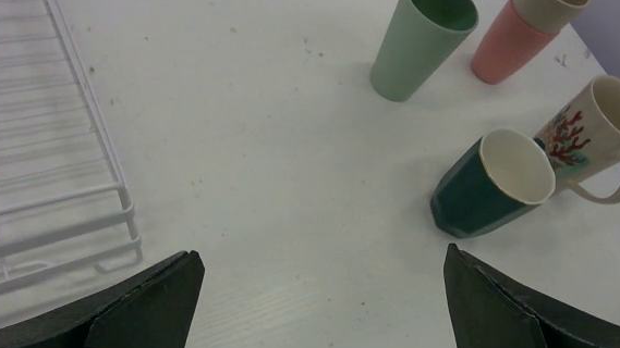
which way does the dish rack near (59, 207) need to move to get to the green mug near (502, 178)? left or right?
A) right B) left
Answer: A
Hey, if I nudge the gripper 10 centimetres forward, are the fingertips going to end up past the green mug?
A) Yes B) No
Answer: B
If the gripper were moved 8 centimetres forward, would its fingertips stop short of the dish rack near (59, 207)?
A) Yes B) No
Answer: A
